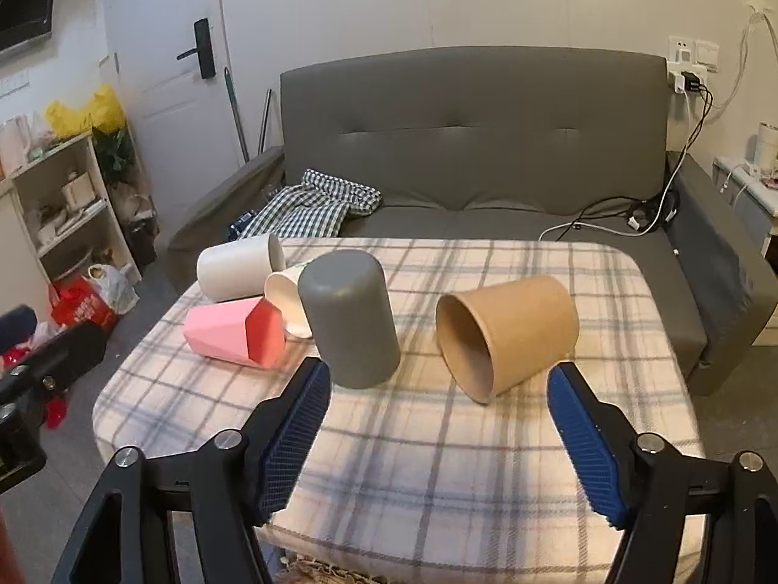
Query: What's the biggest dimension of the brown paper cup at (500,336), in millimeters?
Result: Based on the photo, the length of the brown paper cup at (500,336) is estimated at 118 millimeters.
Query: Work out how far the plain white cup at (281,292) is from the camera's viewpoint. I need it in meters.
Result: Along the camera's viewing axis, the plain white cup at (281,292) is 0.350 meters out.
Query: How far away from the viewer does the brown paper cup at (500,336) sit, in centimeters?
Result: From the lens, the brown paper cup at (500,336) is about 24.7 centimeters away.
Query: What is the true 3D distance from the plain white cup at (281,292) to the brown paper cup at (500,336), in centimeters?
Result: In the real scene, the plain white cup at (281,292) and the brown paper cup at (500,336) are separated by 22.2 centimeters, point to point.
